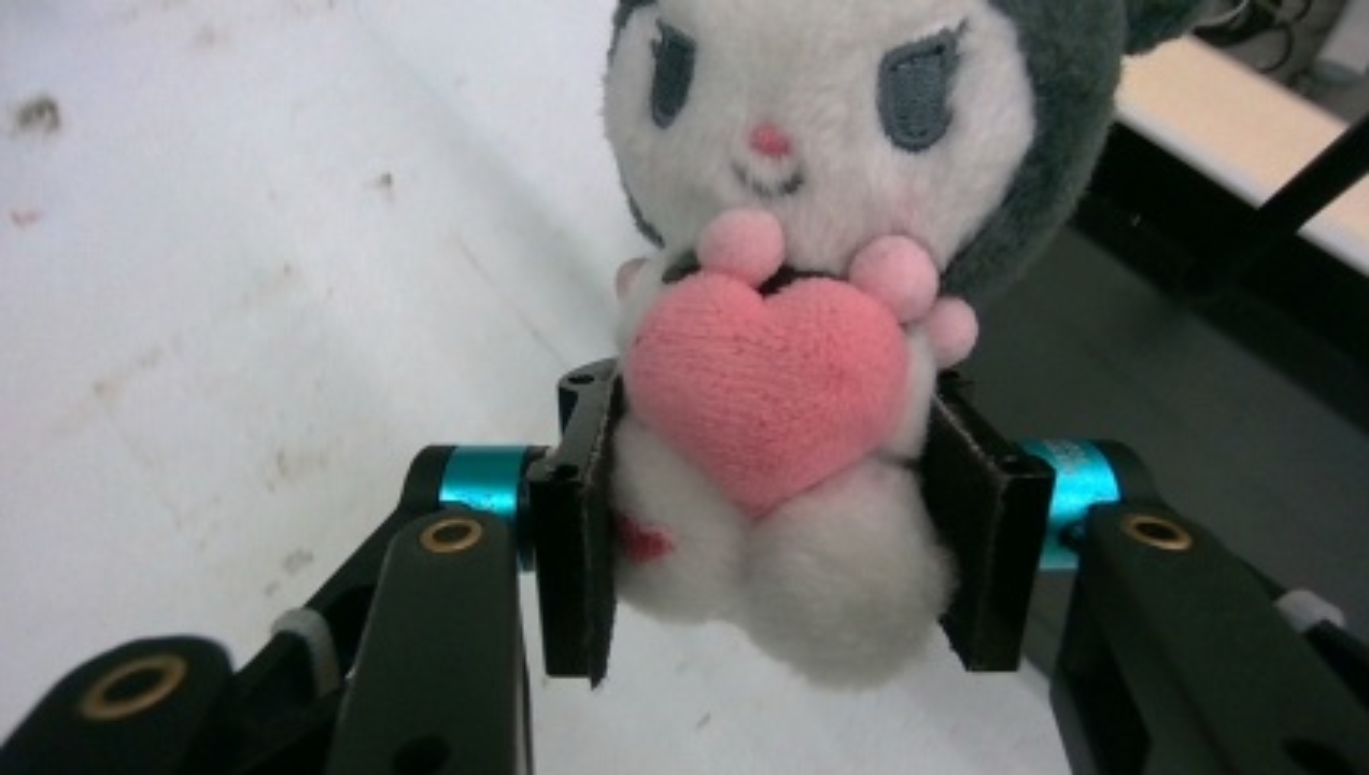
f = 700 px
quick one: x, y, z of the pink knitted heart from the camera in centimetres? axes x right, y down, z forward.
Answer: (0.8, -0.1, 7.4)
Express the location of the plush toy relative to the camera as a 3D vector in centimetres, with the axes being x right, y down, z forward.
Answer: (1.8, -2.6, 7.4)
